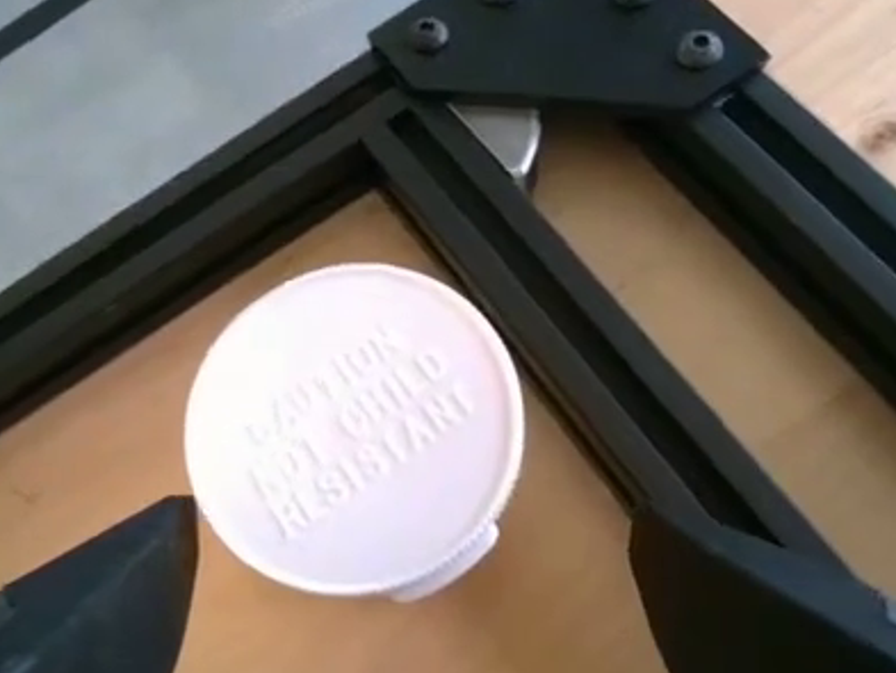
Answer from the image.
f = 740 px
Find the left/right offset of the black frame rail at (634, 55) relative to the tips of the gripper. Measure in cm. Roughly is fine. right: 5cm
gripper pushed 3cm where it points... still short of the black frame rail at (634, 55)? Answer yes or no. yes
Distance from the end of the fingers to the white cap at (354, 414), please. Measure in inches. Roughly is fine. 1in
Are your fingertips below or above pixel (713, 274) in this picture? below
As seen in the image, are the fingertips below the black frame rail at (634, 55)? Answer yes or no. yes
